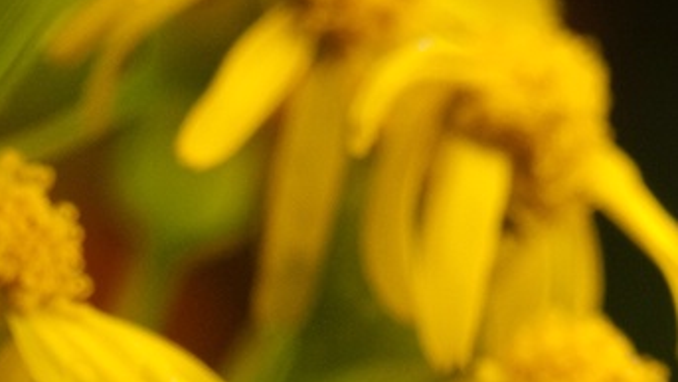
the yellow petal near (303, 196) z distance from camera ... 121 millimeters
the spot at pixel (489, 70) depth estimate ... 123 millimeters
3D distance between the spot at pixel (489, 70) and the yellow petal near (303, 196) ... 10 millimeters
Euclidean distance the spot at pixel (165, 187) to the spot at pixel (451, 95) ... 13 millimeters
the spot at pixel (451, 95) distance from viewpoint ... 124 millimeters
distance from camera to the spot at pixel (165, 187) ... 123 millimeters
